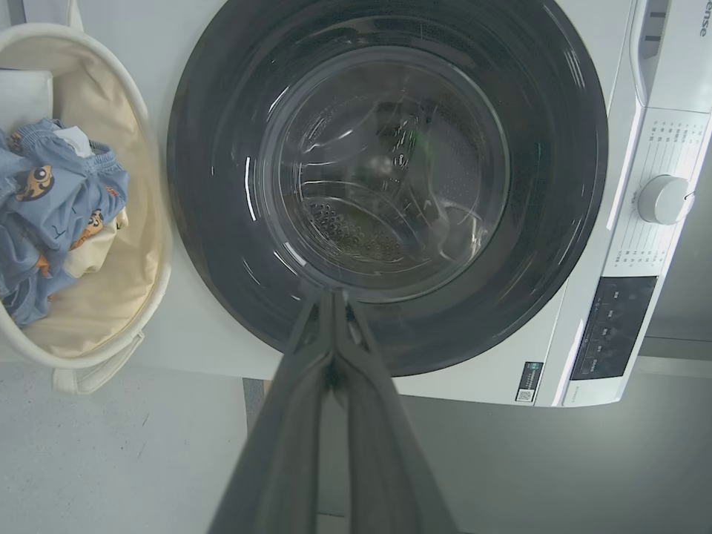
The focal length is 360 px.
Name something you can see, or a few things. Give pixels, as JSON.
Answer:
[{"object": "glass", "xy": [381, 170]}]

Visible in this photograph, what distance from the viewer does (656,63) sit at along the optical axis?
385 mm

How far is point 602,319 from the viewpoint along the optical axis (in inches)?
19.72

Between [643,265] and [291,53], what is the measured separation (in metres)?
0.52

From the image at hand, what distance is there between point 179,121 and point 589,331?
2.000 ft

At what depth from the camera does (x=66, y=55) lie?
35.1 centimetres

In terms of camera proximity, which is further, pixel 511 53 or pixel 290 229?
pixel 290 229

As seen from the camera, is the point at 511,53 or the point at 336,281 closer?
the point at 511,53

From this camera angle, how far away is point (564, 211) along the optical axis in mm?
410

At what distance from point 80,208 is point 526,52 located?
0.47 m

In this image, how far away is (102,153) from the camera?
0.42 m

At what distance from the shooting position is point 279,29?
40.5cm

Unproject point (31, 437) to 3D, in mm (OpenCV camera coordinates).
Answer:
(-499, 261, 508)

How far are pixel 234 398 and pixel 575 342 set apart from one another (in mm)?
1152

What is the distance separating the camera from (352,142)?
1.571ft

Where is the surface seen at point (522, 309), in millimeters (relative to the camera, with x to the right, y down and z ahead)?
(203, 52, 439)

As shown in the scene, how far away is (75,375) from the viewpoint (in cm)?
36.6
